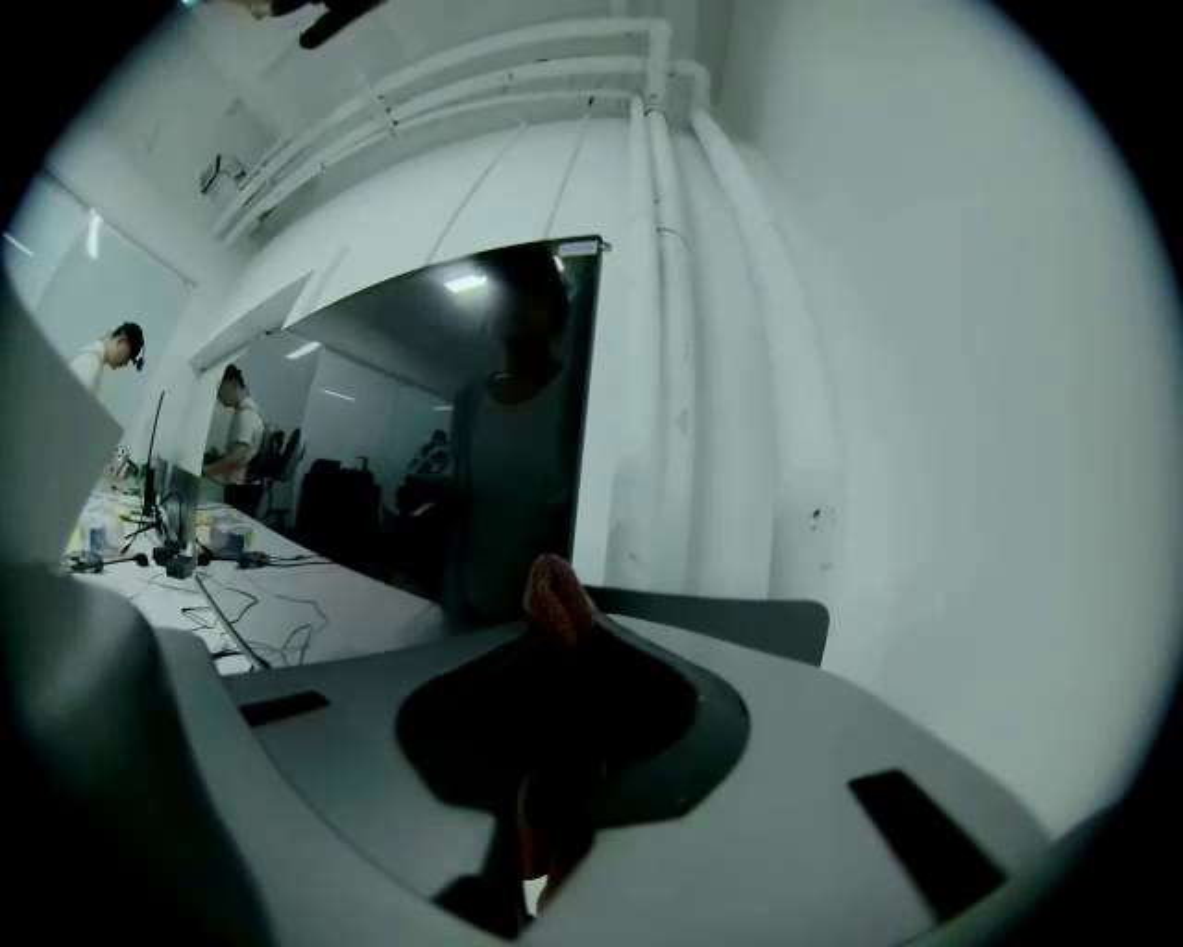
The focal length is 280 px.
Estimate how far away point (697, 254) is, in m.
0.411
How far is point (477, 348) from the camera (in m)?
0.130
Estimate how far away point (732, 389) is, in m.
0.349
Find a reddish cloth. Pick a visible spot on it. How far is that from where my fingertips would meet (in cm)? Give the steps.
Where the fingertips would meet: pixel (570, 608), depth: about 10.7 cm
Reddish cloth: pixel (551, 602), depth: about 8.9 cm
Ahead = object depth - fingertip depth = 8.9 - 10.7 = -1.8 cm
Right of the fingertips: about -0.5 cm
Down from the fingertips: about -1.1 cm
Distance = sqrt(ahead^2 + right^2 + down^2) = sqrt((-1.8)^2 + (-0.5)^2 + (-1.1)^2) = 2.2 cm
